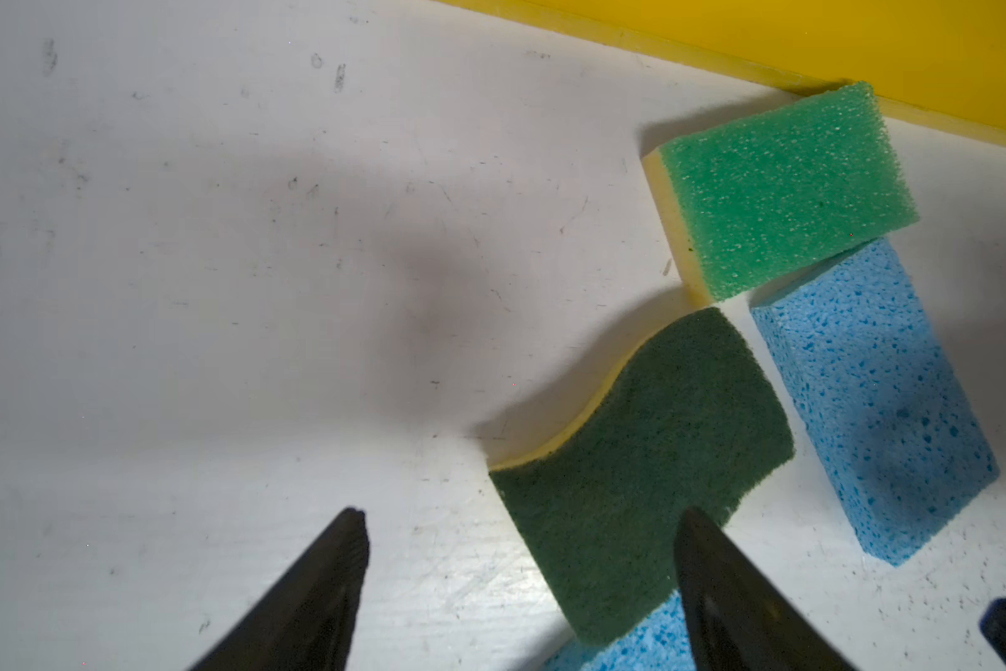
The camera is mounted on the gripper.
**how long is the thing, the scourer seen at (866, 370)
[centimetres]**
About 11.9 cm.

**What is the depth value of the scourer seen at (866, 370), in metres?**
0.191 m, roughly.

